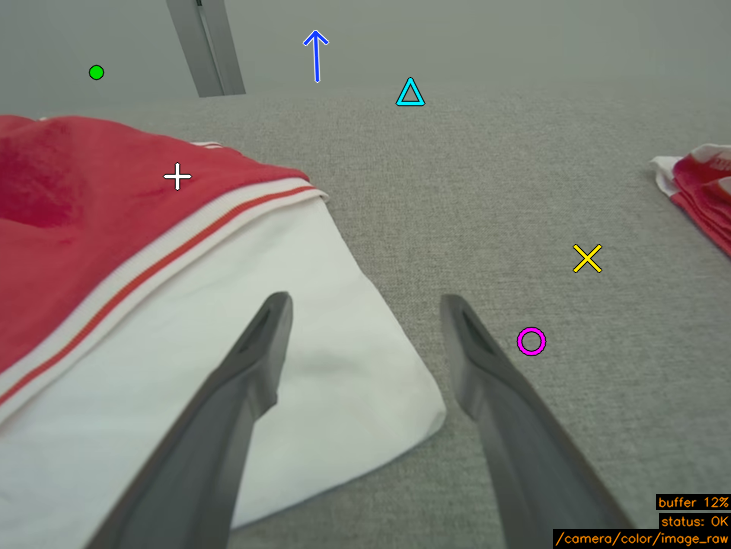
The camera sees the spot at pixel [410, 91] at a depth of 29.1 cm.
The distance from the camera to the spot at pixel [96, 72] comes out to 54.2 cm.
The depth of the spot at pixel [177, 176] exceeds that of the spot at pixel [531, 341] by 2.7 cm.
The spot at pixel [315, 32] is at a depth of 52.6 cm.
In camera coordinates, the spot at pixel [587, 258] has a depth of 15.9 cm.
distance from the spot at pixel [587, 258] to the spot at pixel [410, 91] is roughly 19.7 cm
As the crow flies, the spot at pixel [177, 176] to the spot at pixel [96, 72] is 56.8 cm.
